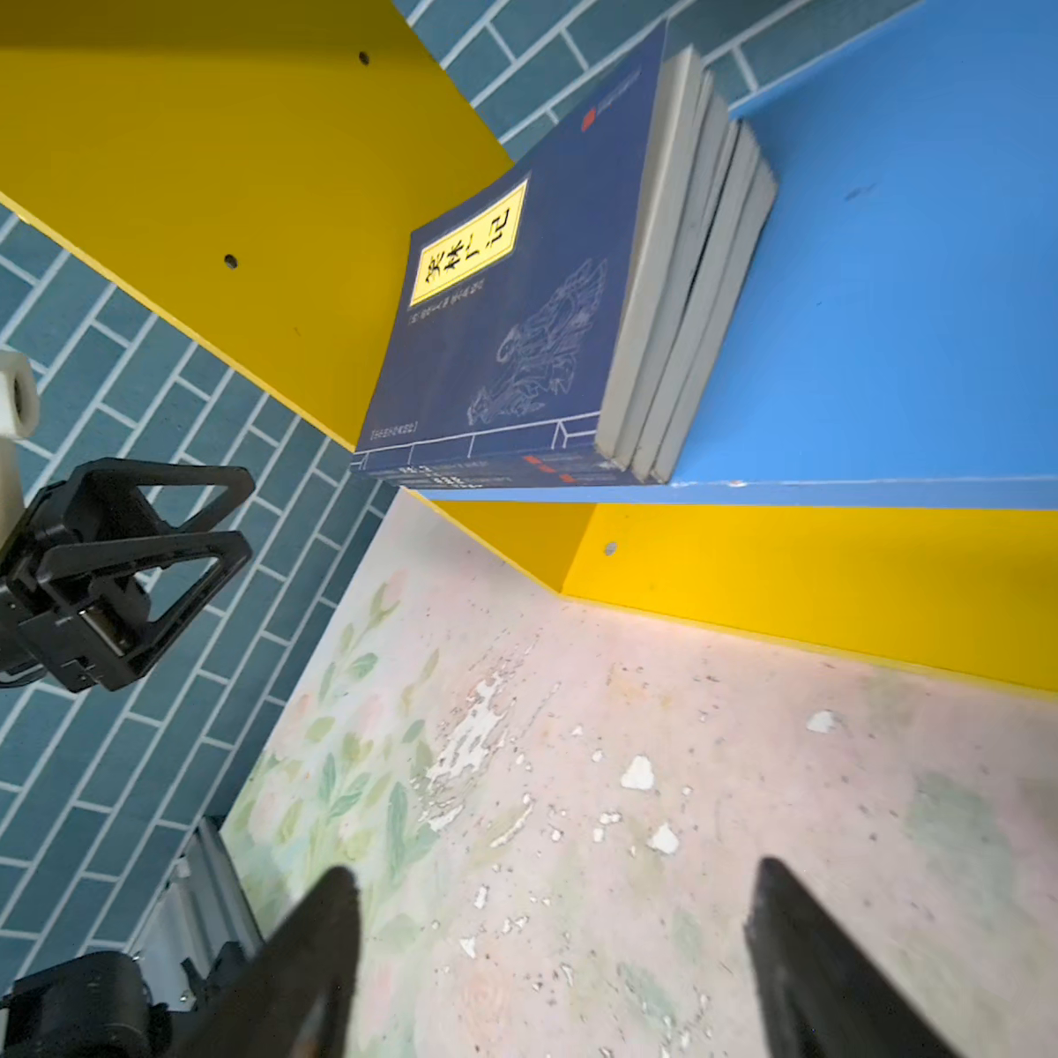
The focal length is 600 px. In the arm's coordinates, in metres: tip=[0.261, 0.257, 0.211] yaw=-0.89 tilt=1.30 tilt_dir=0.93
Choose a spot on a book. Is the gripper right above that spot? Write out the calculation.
Book: at (574, 280)
Spot straight below the gripper: (920, 1018)
Gap right in the image ≈ 0.018 m (measured in the arm's xy plane; from this camera angle, the point appears left of the landing spot)
Gap up in the image ≈ 0.170 m
Image right, in the arm's axes = (cos(yaw), sin(yaw)) = (cos(-0.89), sin(-0.89)) = (0.629, -0.777)
Image up, in the arm's axes = (-sin(yaw), cos(yaw)) = (0.777, 0.629)
Move = gap right · image right + gap up · image up = 0.018 · (0.629, -0.777) + 0.170 · (0.777, 0.629) = (0.143, 0.093) m
New position = tip + move = (0.261, 0.257) + (0.143, 0.093) = (0.404, 0.350) m
Distance to move = √(0.143² + 0.093²) = 0.171 m
Lined up (within 0.02 m)? 0.171 ≥ 0.02, so no
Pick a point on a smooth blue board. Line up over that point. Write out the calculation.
Smooth blue board: at (1056, 306)
Spot straight below the gripper: (920, 1018)
Gap right in the image ≈ 0.115 m
Gap up in the image ≈ 0.107 m
Image right, in the arm's axes = (cos(yaw), sin(yaw)) = (cos(-0.89), sin(-0.89)) = (0.629, -0.777)
Image up, in the arm's axes = (-sin(yaw), cos(yaw)) = (0.777, 0.629)
Move = gap right · image right + gap up · image up = 0.115 · (0.629, -0.777) + 0.107 · (0.777, 0.629) = (0.155, -0.022) m
New position = tip + move = (0.261, 0.257) + (0.155, -0.022) = (0.416, 0.235) m
Distance to move = √(0.155² + (-0.022)²) = 0.157 m
Lined up before the move (within 0.02 m)? 0.157 ≥ 0.02, so no
